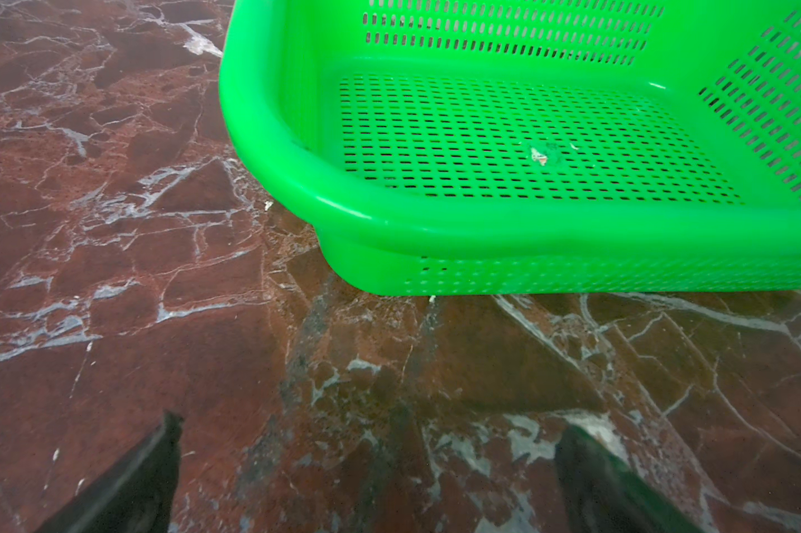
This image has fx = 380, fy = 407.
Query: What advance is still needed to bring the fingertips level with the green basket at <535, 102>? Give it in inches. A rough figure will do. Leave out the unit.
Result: 10
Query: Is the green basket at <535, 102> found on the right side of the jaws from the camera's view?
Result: yes
